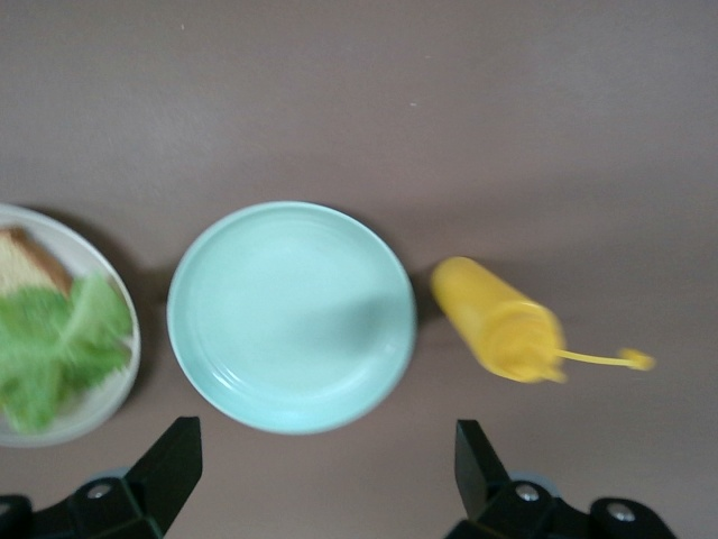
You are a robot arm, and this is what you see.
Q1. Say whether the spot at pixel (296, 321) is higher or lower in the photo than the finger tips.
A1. higher

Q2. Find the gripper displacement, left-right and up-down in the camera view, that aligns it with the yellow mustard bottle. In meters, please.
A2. right by 0.094 m; up by 0.016 m

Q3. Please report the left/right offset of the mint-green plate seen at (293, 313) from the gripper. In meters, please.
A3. left by 0.046 m

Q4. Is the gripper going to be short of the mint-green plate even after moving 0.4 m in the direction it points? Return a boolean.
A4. false

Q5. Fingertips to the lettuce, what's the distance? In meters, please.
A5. roughly 0.272 m

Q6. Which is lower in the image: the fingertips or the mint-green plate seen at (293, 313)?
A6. the fingertips

